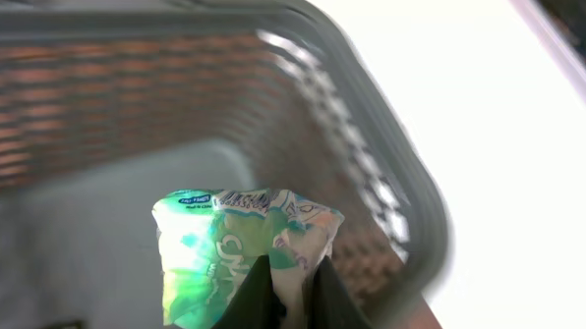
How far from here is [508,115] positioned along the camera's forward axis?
422 mm

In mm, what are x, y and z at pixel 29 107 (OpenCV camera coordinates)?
(-213, -46, 251)

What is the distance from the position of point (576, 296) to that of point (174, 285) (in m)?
0.537

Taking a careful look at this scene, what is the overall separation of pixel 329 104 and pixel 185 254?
272mm

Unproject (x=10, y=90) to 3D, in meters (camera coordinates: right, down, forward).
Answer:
(-0.208, -0.054, 0.228)

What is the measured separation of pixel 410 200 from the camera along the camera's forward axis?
1.049 feet

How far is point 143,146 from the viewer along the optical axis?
0.395m

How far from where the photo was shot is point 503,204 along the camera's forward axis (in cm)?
45.7

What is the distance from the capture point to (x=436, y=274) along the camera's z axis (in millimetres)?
274

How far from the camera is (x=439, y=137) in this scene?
0.495 m

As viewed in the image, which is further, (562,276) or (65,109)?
(562,276)

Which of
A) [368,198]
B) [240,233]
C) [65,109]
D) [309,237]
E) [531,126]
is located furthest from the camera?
[531,126]

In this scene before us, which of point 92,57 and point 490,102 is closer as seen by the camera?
point 92,57

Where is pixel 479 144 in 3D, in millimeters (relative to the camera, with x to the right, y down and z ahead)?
(265, -28, 457)

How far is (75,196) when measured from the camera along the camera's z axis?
36.7cm

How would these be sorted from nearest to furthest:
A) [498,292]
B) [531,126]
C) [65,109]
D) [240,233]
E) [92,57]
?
[240,233] < [92,57] < [65,109] < [531,126] < [498,292]

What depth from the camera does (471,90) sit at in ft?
1.462

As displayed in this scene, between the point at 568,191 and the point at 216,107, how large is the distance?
0.451 metres

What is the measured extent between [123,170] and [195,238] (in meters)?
0.333

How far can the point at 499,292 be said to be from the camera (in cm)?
50.0

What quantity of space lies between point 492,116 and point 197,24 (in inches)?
15.49

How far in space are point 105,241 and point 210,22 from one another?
0.276 metres

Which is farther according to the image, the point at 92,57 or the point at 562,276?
the point at 562,276
